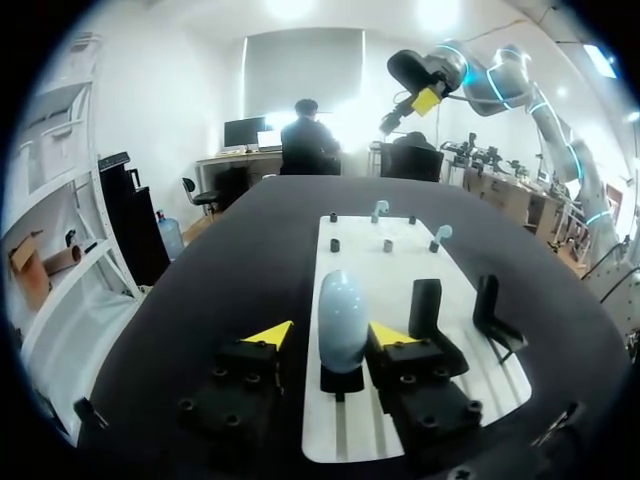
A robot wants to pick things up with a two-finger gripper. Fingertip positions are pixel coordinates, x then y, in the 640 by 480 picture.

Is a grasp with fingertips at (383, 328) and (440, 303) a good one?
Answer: Yes

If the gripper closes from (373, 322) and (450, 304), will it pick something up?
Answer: Yes

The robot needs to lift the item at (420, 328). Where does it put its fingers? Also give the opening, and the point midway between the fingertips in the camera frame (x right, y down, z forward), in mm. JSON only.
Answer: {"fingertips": [[392, 324], [446, 321]], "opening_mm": 43, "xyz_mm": [64, 55, 130]}

